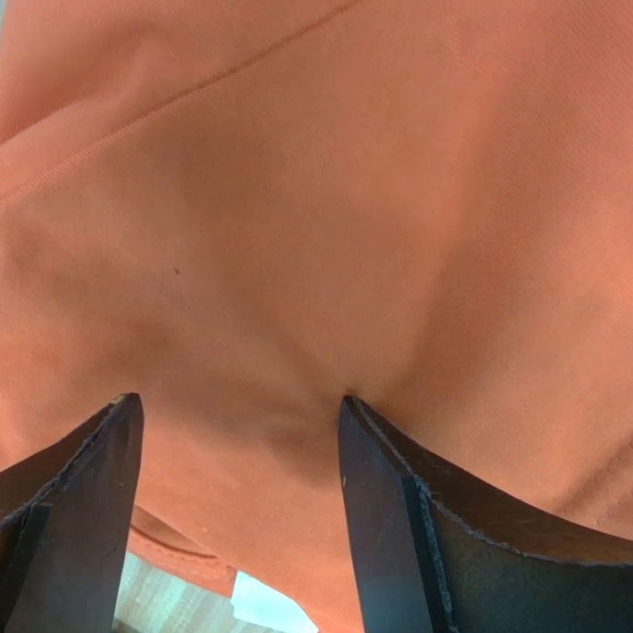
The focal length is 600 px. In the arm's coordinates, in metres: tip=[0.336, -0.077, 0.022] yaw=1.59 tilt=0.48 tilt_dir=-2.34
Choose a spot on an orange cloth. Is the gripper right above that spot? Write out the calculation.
Orange cloth: pixel (423, 208)
Spot straight below the gripper: (247, 405)
Offset right in the image ≈ 0.034 m
Offset up in the image ≈ 0.055 m
Image right, in the arm's axes = (cos(yaw), sin(yaw)) = (cos(1.59), sin(1.59)) = (-0.019, 1.000)
Image up, in the arm's axes = (-sin(yaw), cos(yaw)) = (-1.000, -0.019)
Move = offset right × image right + offset up × image up = 0.034 × (-0.019, 1.000) + 0.055 × (-1.000, -0.019) = (-0.056, 0.033) m
New position = tip + move = (0.336, -0.077) + (-0.056, 0.033) = (0.280, -0.044) m
Length of the move = √((-0.056)² + 0.033²) = 0.065 m
Lined up (within 0.02 m)? 0.065 ≥ 0.02, so no
